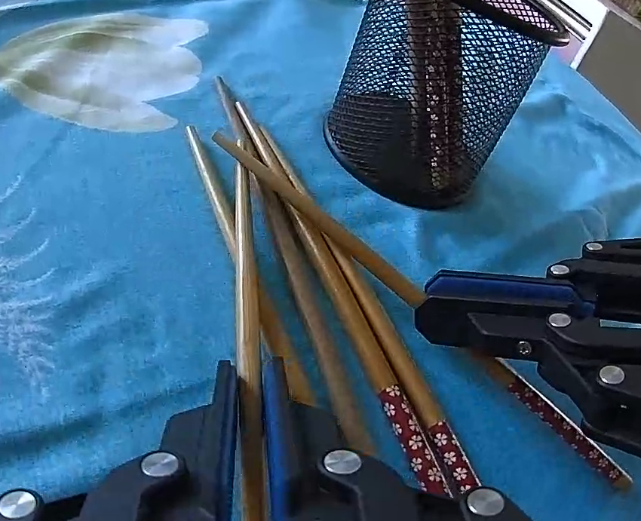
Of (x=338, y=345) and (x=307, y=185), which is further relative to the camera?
(x=307, y=185)

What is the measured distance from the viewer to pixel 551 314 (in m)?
0.133

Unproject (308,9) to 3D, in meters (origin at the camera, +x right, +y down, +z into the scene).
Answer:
(-0.004, -0.187, 0.311)

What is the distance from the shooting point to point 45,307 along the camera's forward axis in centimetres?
12.8

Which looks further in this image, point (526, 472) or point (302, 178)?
point (302, 178)

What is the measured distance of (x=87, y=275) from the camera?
140 mm

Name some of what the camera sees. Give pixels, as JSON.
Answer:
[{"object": "black mesh cup", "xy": [438, 100]}]

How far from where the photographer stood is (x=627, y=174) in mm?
324

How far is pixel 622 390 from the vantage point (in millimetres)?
93

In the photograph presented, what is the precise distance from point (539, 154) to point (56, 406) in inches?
11.99

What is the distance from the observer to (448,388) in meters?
0.156

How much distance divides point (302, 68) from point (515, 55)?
5.53 inches

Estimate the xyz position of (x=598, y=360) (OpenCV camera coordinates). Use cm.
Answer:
(7.8, 2.7, 11.0)

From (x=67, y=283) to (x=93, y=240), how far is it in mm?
20

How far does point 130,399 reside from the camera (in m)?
0.121

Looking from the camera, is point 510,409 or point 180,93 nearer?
point 510,409

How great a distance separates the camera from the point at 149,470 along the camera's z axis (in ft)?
0.244

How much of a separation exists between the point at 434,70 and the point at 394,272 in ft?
0.258
